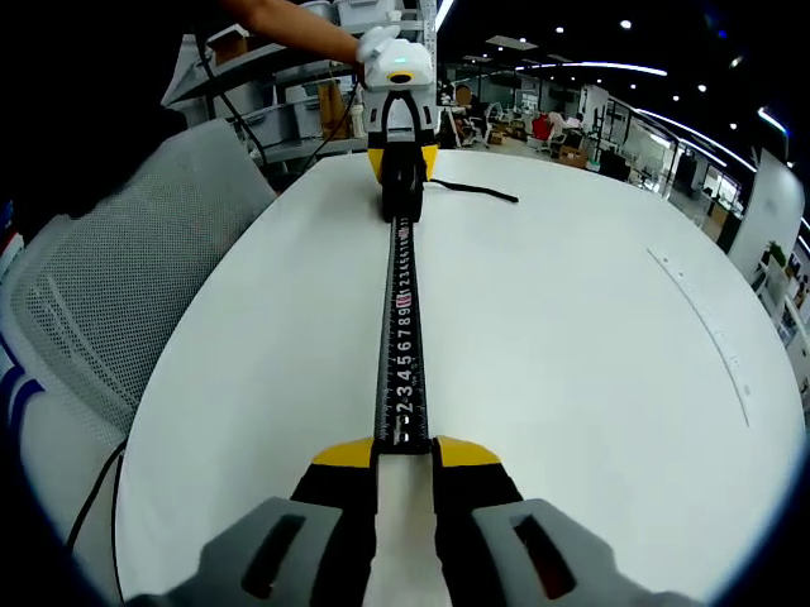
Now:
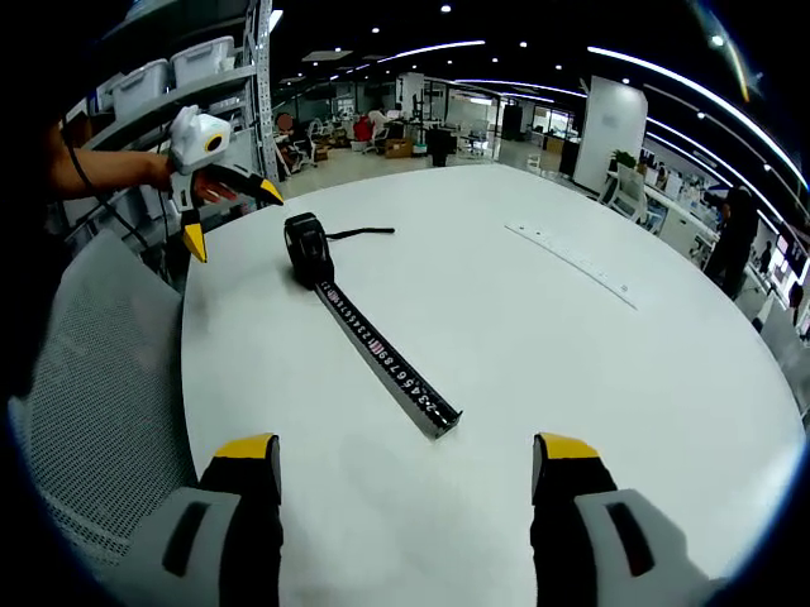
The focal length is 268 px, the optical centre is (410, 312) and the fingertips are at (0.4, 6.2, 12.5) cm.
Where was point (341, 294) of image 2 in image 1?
[411, 232]
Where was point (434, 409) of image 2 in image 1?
[405, 412]
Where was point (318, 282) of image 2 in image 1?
[398, 216]
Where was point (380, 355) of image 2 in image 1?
[400, 311]
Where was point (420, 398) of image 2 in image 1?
[401, 388]
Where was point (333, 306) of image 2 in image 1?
[395, 243]
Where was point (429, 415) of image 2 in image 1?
[391, 416]
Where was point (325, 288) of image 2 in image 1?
[401, 224]
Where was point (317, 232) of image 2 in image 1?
[413, 155]
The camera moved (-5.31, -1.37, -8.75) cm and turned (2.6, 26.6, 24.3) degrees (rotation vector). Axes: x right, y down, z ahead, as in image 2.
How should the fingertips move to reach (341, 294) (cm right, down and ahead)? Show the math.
In image 1: (411, 232)
Lens distortion: small
Corrected for the turn = (411, 232) rotated by (-2.6, -26.6, -24.3) degrees = (245, 271)
Shift in x = 245 - 341 = -96 px
Pixels from centre = 245 - 410 = -165 px
Depth = (focal length × move right - pixels from centre × move ahead) / shift = (268 × (-5.31) - (-165) × (-8.75)) / (-96) = (-1423.08 - 1443.75) / (-96) = -2866.83 / (-96) = 29.9 cm
Right of the camera ≈ -7.9 cm
Down from the camera ≈ -2.1 cm
From the fingertips = (right, down, depth) - fingertips = (-7.9, -2.1, 29.9) - (0.4, 6.2, 12.5) = (-8.3, -8.3, 17.4) cm
Would the fingertips close on that exact spot? no
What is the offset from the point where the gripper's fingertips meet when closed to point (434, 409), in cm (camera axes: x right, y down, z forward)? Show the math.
In image 1: (405, 412)
Lens distortion: small
Corrected for the turn = (405, 412) rotated by (-2.6, -26.6, -24.3) degrees = (325, 455)
Shift in x = 325 - 434 = -109 px
Pixels from centre = 325 - 410 = -85 px
Depth = (focal length × move right - pixels from centre × move ahead) / shift = (268 × (-5.31) - (-85) × (-8.75)) / (-109) = (-1423.08 - 743.75) / (-109) = -2166.83 / (-109) = 19.9 cm
Right of the camera ≈ 1.9 cm
Down from the camera ≈ 7.5 cm
From the fingertips = (right, down, depth) - fingertips = (1.9, 7.5, 19.9) - (0.4, 6.2, 12.5) = (1.5, 1.3, 7.4) cm
Would the fingertips close on that exact spot? no
